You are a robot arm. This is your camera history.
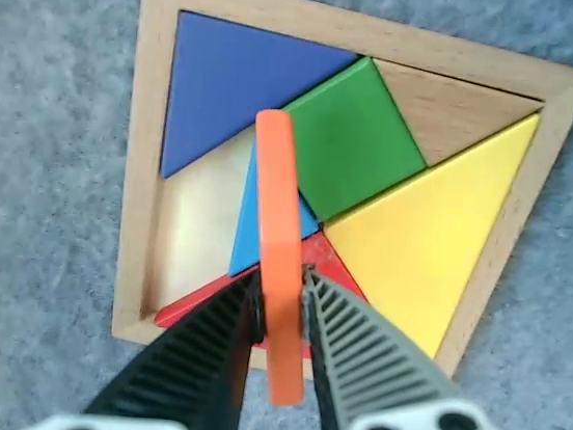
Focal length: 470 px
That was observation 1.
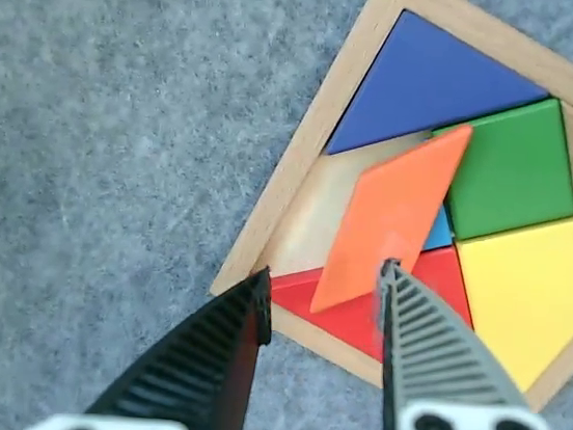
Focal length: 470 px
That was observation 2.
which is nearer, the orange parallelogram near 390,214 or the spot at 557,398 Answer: That's the orange parallelogram near 390,214.
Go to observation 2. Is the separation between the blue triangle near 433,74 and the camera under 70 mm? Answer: no
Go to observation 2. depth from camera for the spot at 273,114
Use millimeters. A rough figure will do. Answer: Around 155 mm.
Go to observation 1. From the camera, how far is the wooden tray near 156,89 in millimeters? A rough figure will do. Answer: The wooden tray near 156,89 sits about 133 mm away.
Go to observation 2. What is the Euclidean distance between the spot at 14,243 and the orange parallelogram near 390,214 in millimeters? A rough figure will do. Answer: 143 mm or so.
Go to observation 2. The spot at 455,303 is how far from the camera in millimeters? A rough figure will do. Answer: The spot at 455,303 sits about 153 mm away.
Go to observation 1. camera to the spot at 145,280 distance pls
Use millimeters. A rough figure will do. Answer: Close to 161 mm.
